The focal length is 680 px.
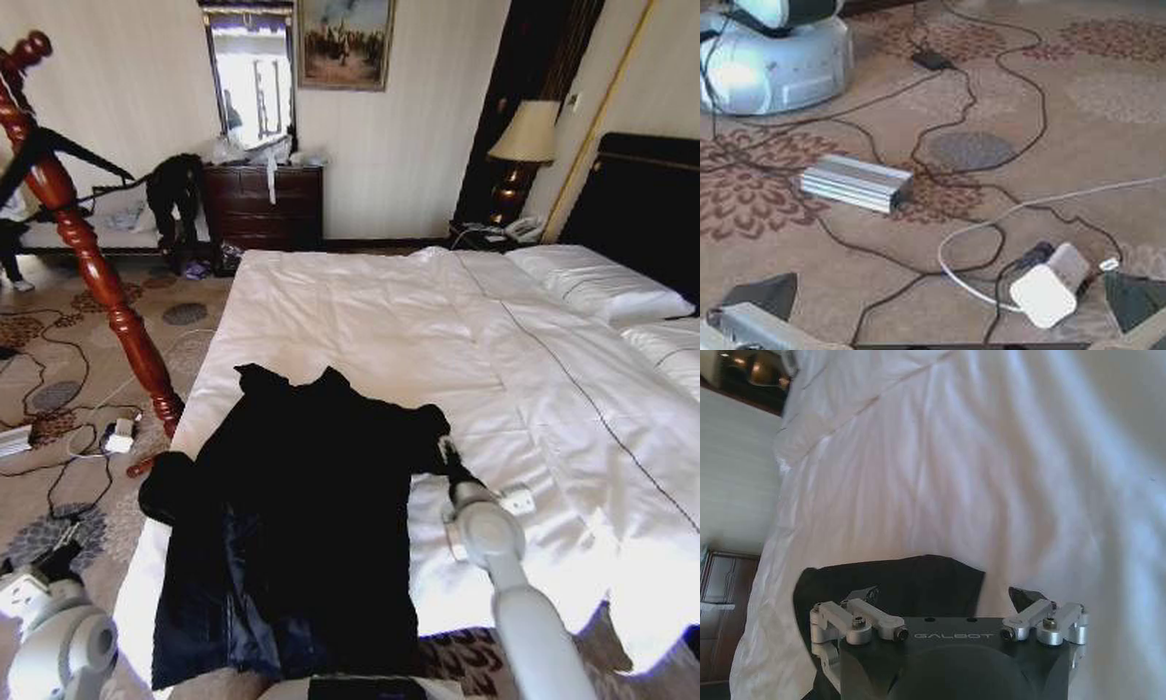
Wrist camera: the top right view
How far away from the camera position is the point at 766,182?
170.3cm

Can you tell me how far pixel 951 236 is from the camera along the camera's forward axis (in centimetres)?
152.1

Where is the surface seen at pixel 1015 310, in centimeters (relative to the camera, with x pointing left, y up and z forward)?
(-15.6, -25.6, 130.5)

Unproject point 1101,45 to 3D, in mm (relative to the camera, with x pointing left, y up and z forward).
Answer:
(-691, 532, 2738)

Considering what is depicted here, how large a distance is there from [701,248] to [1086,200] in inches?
35.81

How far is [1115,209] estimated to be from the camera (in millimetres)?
1634

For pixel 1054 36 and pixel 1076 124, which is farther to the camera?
pixel 1054 36

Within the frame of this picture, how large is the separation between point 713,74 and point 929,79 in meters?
0.76

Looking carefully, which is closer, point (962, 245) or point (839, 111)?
point (962, 245)

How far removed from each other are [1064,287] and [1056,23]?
2033 millimetres

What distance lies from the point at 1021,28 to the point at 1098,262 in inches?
66.86

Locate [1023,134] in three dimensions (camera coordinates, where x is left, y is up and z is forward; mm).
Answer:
(-266, 122, 1987)

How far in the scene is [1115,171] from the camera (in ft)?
5.90

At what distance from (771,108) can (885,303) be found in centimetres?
92.6

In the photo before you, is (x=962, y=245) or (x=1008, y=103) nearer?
(x=962, y=245)

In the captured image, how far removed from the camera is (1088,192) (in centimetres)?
170.5

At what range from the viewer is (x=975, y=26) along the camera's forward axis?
2.94m

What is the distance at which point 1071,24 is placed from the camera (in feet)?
9.85

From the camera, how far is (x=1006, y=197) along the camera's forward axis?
1678 millimetres

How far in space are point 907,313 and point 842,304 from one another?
0.13 m

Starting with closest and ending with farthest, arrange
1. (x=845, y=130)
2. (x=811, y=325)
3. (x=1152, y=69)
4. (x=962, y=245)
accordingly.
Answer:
1. (x=811, y=325)
2. (x=962, y=245)
3. (x=845, y=130)
4. (x=1152, y=69)

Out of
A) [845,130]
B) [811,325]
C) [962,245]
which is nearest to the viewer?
[811,325]

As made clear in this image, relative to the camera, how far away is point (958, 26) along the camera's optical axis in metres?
2.94
